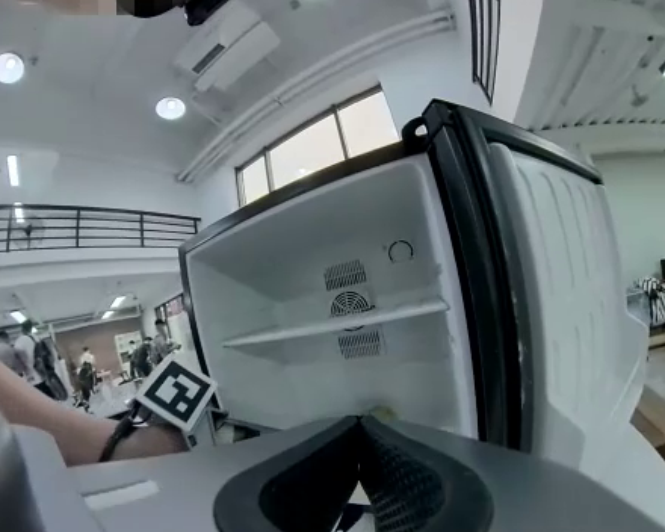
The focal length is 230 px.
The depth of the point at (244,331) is 41.0 centimetres.
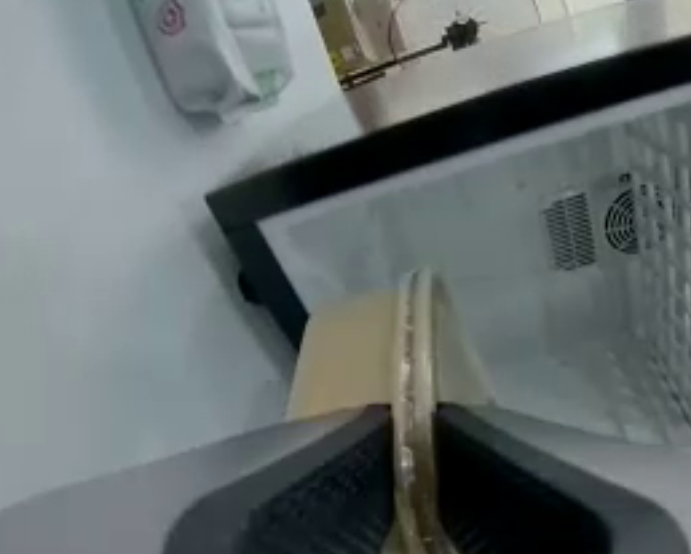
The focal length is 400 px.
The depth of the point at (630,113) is 13.4 centimetres.
